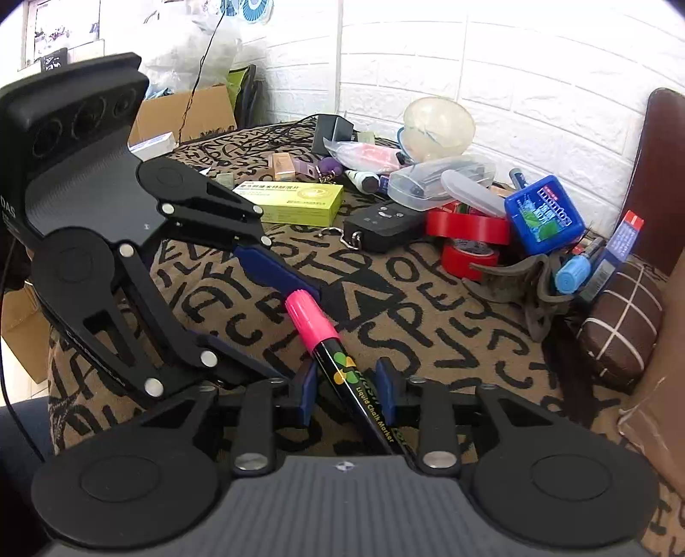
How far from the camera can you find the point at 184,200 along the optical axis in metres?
0.151

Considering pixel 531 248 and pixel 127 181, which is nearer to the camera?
pixel 127 181

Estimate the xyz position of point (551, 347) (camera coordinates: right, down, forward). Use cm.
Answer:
(12.7, 3.3, 16.9)

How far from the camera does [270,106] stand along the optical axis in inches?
31.40

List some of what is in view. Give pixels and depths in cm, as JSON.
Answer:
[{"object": "pink cap", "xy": [311, 320], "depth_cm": 15.8}, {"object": "brown checked pouch", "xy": [620, 339], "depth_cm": 13.7}]

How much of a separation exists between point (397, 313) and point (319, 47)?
27.67 inches

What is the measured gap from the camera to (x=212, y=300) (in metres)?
0.191

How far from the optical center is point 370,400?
0.125 m

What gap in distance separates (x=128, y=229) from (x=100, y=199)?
0.024 metres

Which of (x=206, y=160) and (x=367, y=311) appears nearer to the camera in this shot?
(x=367, y=311)

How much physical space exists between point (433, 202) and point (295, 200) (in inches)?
4.71

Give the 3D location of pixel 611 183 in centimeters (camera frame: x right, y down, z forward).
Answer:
(34.8, -15.0, 29.6)

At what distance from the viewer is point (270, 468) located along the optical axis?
0.173ft

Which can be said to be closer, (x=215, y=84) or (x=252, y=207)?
(x=252, y=207)

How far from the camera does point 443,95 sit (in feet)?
1.430

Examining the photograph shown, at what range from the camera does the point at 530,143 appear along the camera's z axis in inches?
14.46

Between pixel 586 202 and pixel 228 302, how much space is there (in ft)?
1.482

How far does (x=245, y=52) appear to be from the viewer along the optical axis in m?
0.771
